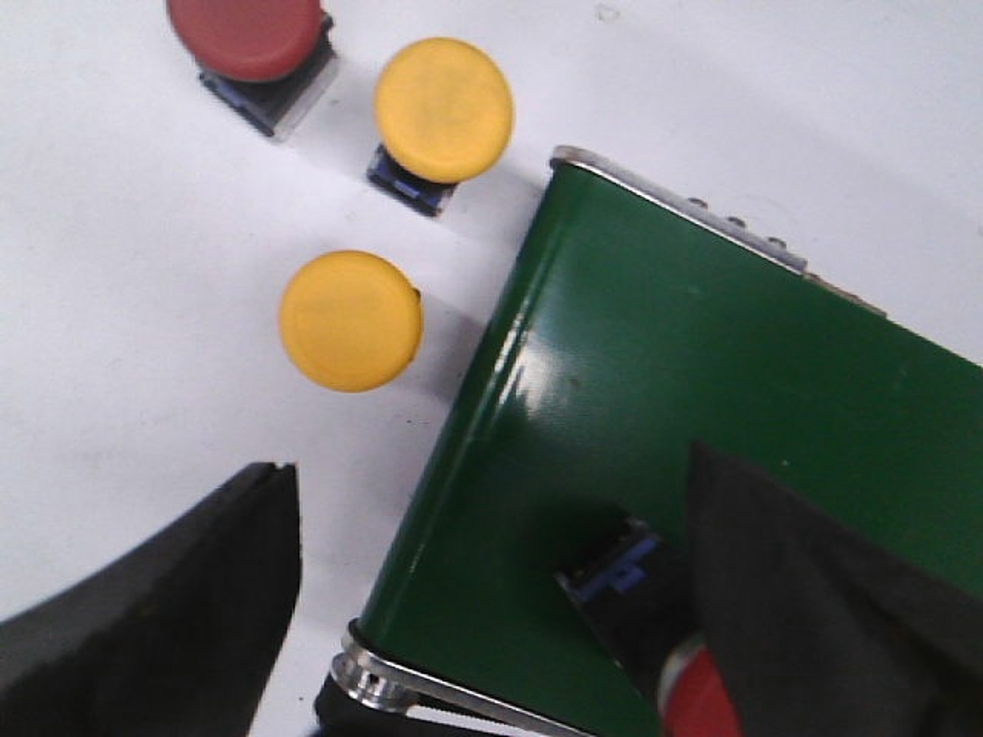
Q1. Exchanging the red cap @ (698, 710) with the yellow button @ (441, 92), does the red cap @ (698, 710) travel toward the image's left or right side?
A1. left

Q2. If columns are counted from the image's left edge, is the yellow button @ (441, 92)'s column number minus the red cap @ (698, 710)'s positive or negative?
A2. negative

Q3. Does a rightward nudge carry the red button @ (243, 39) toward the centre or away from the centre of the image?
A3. toward the centre

